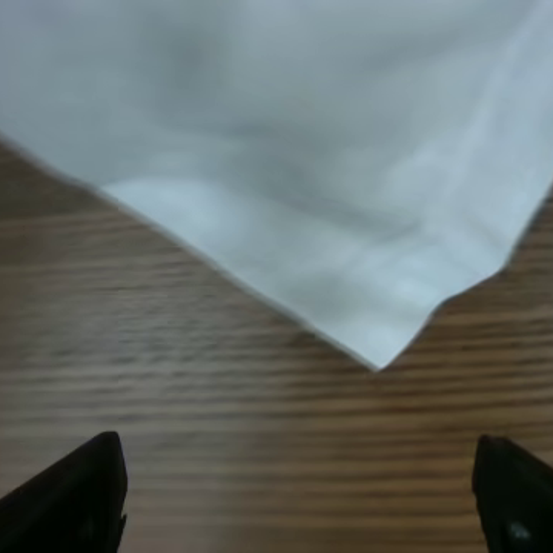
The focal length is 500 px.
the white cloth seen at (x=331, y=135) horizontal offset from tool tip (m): right: 0.004
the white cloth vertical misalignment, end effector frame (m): up: 0.054
